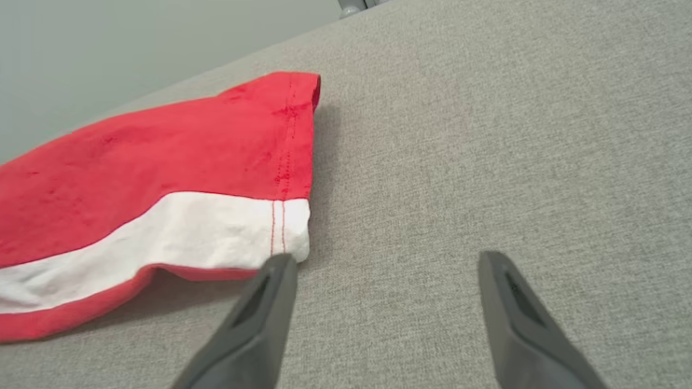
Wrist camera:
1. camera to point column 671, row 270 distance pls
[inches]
6.3 inches
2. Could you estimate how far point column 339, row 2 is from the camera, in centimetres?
75.9 centimetres
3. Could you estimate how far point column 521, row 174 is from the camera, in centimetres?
21.2 centimetres
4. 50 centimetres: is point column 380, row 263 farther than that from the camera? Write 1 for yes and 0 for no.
0
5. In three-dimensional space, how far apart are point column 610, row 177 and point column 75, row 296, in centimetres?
28.5 centimetres
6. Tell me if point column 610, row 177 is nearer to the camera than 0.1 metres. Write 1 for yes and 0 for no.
0
